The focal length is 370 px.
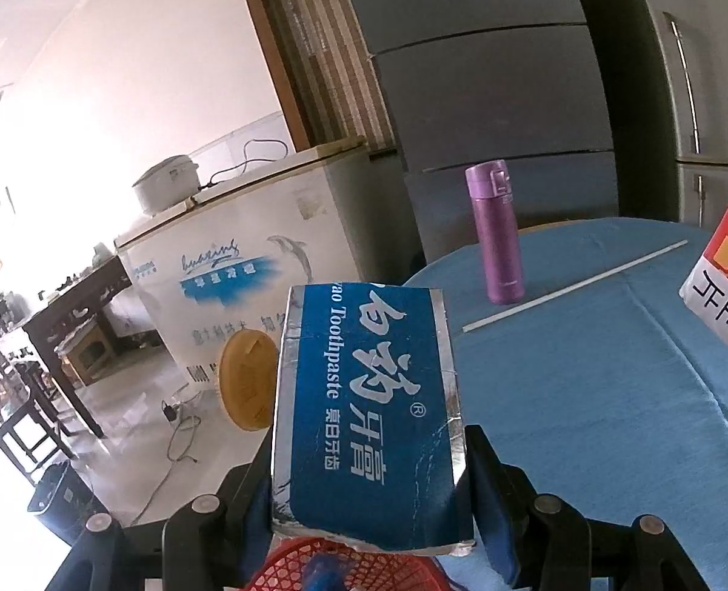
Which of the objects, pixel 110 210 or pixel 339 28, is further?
pixel 110 210

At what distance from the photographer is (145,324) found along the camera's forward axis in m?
2.496

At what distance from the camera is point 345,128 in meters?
1.637

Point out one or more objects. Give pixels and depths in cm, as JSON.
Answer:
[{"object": "white rod", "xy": [573, 288], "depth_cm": 54.6}, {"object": "purple flask", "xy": [496, 234], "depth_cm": 52.4}]

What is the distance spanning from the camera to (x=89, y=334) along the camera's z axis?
253.8cm

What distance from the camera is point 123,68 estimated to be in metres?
1.621

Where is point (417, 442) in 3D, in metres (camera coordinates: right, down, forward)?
(0.015, 0.040, 0.096)

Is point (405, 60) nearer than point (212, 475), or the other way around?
point (405, 60)

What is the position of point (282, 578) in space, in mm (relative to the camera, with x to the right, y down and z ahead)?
(-96, 318, 326)

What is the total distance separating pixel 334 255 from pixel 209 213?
18.81 inches

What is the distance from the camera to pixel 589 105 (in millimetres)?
720

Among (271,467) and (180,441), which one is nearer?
(271,467)

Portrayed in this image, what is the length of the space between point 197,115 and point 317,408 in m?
2.091

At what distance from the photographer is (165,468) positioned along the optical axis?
130.3 centimetres

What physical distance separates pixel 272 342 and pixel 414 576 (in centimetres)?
104.4

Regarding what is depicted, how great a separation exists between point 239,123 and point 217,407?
1404 mm

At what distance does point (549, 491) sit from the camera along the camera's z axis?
0.870 feet

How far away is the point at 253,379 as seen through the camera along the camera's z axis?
3.670 ft
